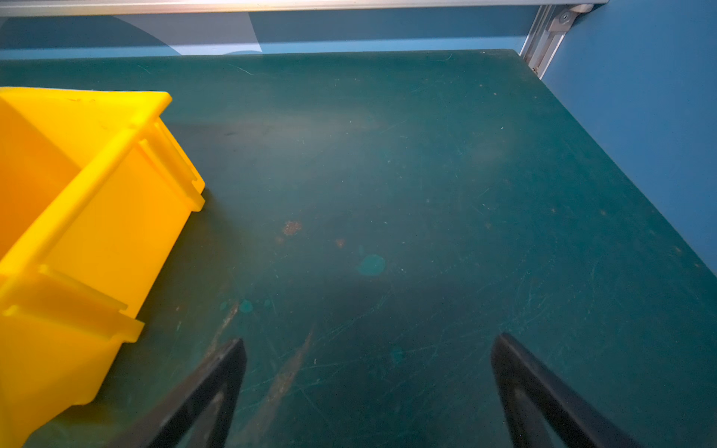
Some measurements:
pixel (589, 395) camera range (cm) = 13.6
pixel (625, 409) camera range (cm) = 13.2
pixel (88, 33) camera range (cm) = 35.0
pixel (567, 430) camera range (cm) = 6.2
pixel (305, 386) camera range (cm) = 13.7
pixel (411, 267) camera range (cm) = 17.7
